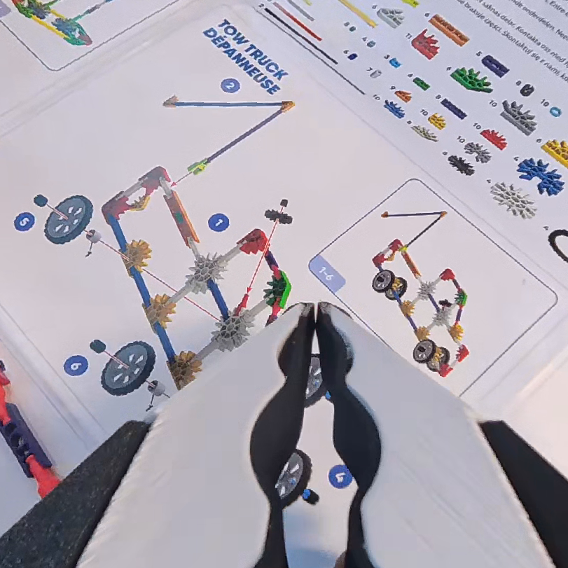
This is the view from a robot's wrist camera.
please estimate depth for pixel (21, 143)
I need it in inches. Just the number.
8.5

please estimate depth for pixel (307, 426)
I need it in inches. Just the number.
6.4

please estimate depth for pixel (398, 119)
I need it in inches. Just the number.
8.5

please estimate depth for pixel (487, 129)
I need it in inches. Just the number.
8.4

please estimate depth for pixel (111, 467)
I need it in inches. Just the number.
3.3

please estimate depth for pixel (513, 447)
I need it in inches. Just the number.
3.3

